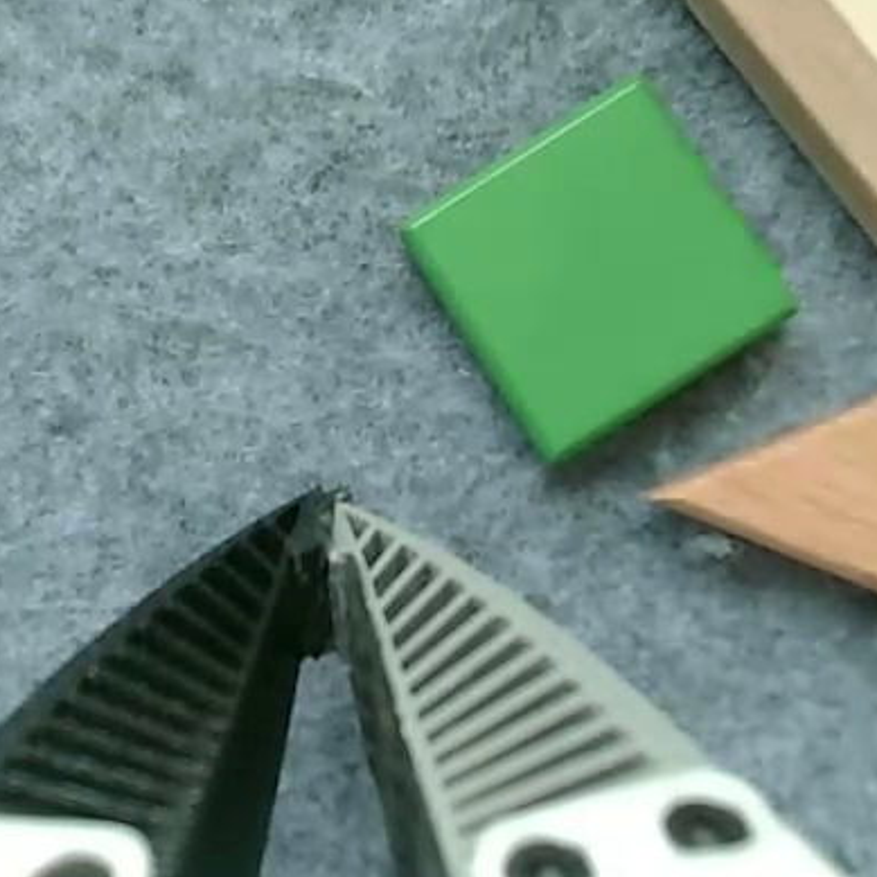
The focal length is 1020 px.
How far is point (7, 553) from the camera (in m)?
0.137
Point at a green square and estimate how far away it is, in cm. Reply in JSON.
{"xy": [600, 267], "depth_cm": 12.2}
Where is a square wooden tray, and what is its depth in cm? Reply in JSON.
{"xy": [855, 91], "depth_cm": 12.1}
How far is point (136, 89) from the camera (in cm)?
13.8
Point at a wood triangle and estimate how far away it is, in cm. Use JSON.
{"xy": [855, 512], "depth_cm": 11.7}
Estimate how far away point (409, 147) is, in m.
0.134
